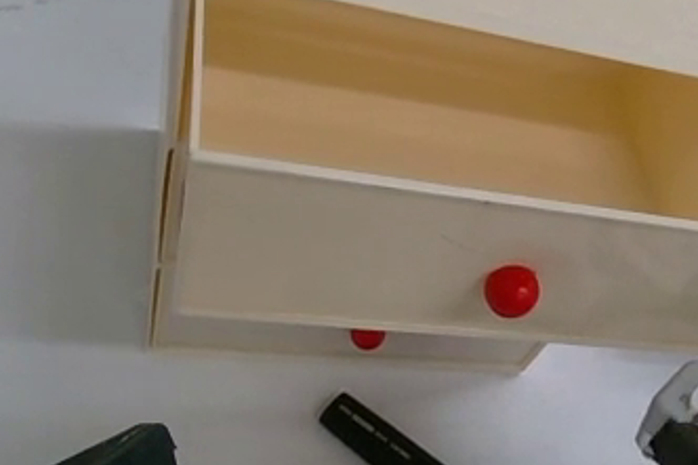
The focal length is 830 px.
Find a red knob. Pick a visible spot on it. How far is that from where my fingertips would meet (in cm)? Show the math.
Where the fingertips would meet: at (411, 440), depth ≈ 14.9 cm
Red knob: at (509, 287), depth ≈ 27.8 cm
Ahead = object depth - fingertip depth = 27.8 - 14.9 = 12.9 cm
Right of the fingertips ≈ 2.8 cm
Down from the fingertips ≈ -3.8 cm
Total distance = √(ahead² + right² + down²) = √(12.9² + 2.8² + (-3.8)²) = 13.7 cm
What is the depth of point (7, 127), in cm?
49.0
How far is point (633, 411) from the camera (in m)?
0.543
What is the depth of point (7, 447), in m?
0.395
